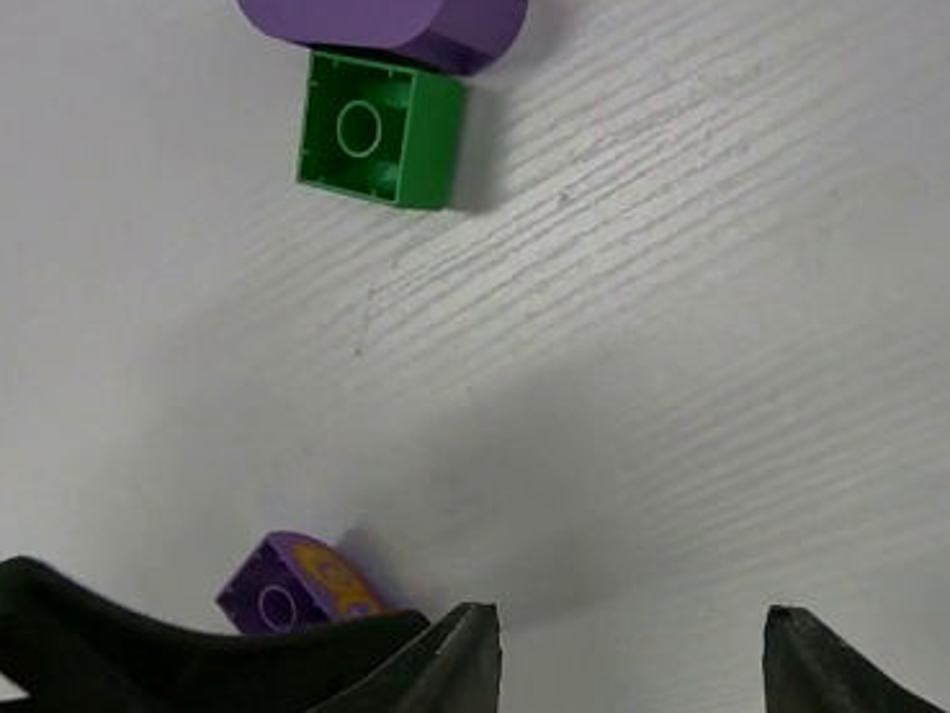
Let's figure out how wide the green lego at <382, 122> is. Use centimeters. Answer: Approximately 3.7 centimeters
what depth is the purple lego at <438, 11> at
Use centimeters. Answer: Approximately 21.5 centimeters
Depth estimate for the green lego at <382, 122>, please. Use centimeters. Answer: Approximately 23.8 centimeters
